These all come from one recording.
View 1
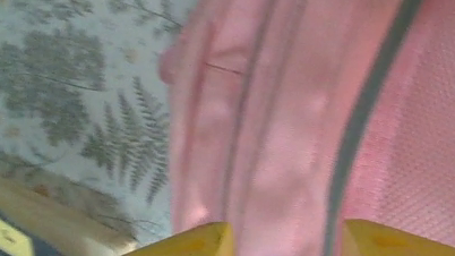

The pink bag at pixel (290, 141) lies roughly 0.072 metres from the fingertips.
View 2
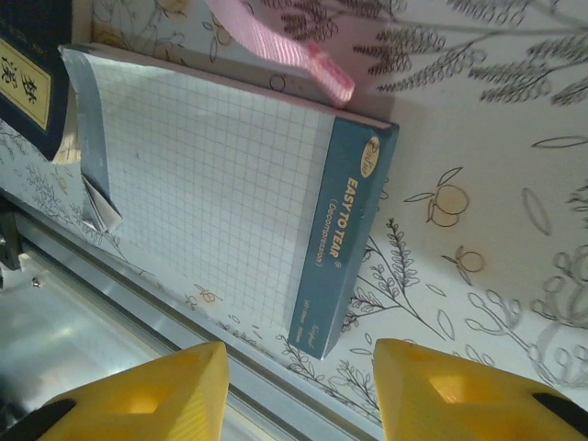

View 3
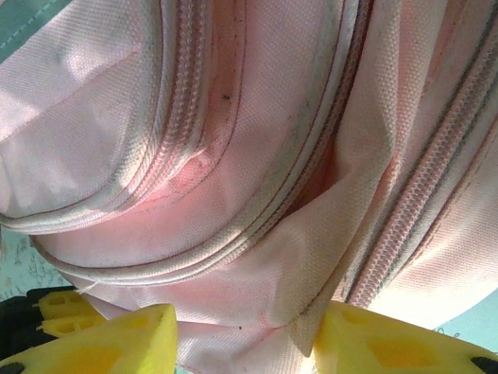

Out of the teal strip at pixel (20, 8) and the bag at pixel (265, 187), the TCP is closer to the bag.
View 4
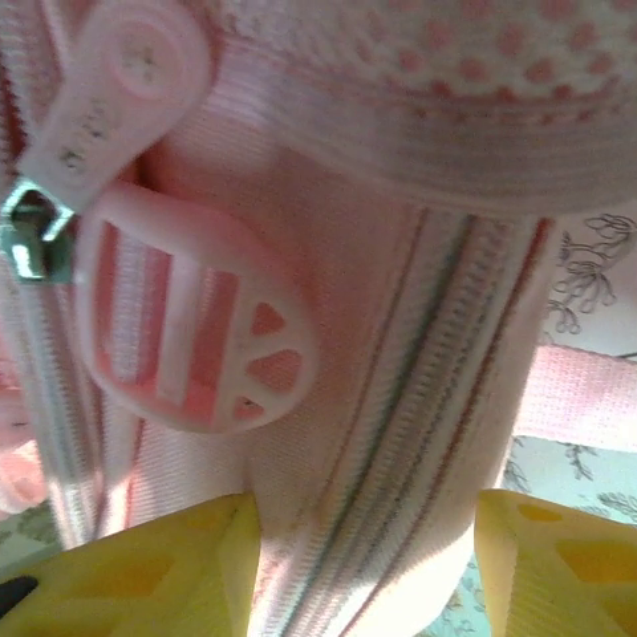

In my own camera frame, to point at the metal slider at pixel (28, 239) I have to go up.
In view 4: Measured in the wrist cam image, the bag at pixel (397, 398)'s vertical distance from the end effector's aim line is 0.028 metres up.
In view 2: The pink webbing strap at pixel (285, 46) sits 0.086 metres from the gripper's fingertips.
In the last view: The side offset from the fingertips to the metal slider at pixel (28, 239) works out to 0.049 metres to the left.
